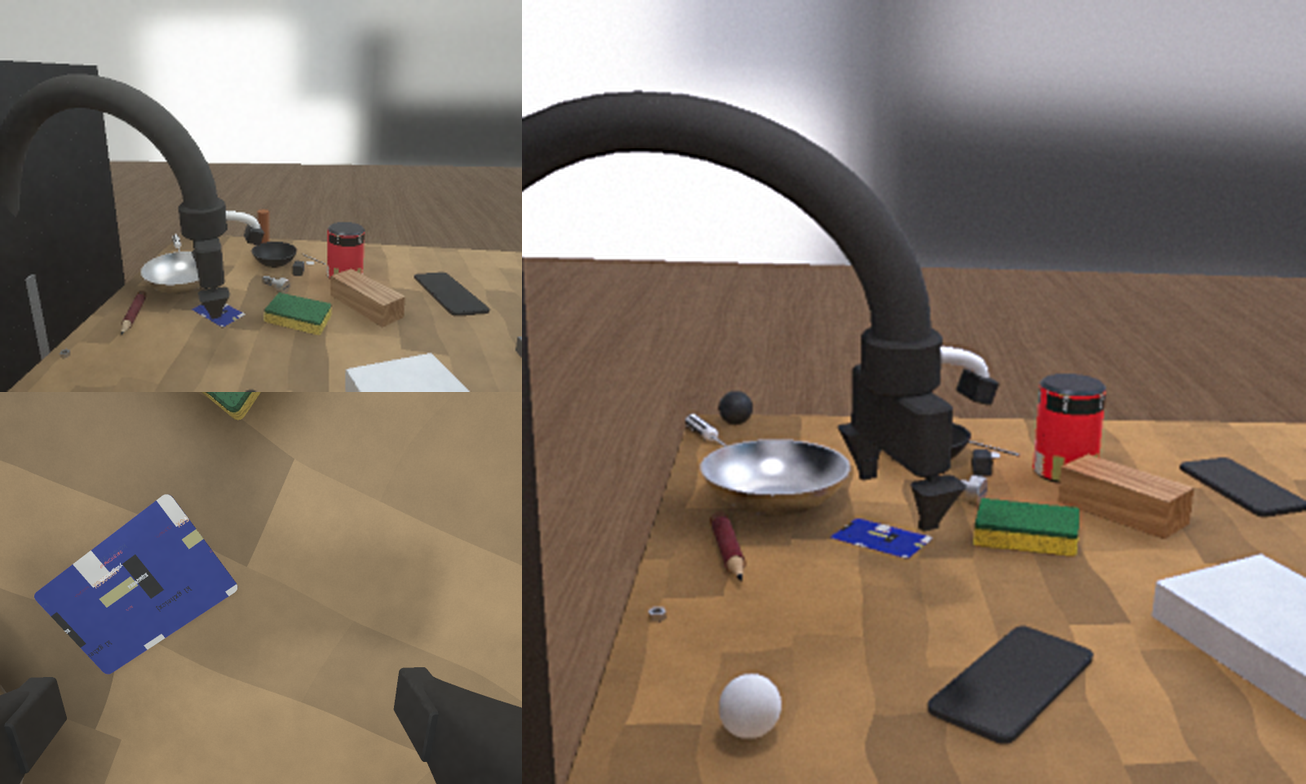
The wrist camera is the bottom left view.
- Which of these is closer to the viewer: the point at (x=139, y=755) or the card at (x=137, y=586)? Tell me briefly.
- The nearer one is the card at (x=137, y=586).
- Give me the depth of the point at (x=296, y=745). A rough figure will do. Tell me briefly.
- About 19 centimetres from the camera.
- Tell me the distance between the camera and the point at (x=48, y=770). A rough figure will do. Tell me briefly.
- Somewhere near 20 centimetres.
- How far apart are the point at (x=475, y=667) and the card at (x=137, y=586) in real space, point to point? A rough figure will do. Tell me briefly.
- About 17 centimetres apart.
- Find the depth of the point at (x=181, y=757). A rough figure will do. Tell me briefly.
- About 20 centimetres.
- What's the depth to the point at (x=128, y=592)? A rough figure will do. Tell me briefly.
- 16 centimetres from the camera.
- At what distance from the camera does the point at (x=449, y=642) appear? A rough figure will do. Tell me briefly.
- The point at (x=449, y=642) sits about 17 centimetres away.
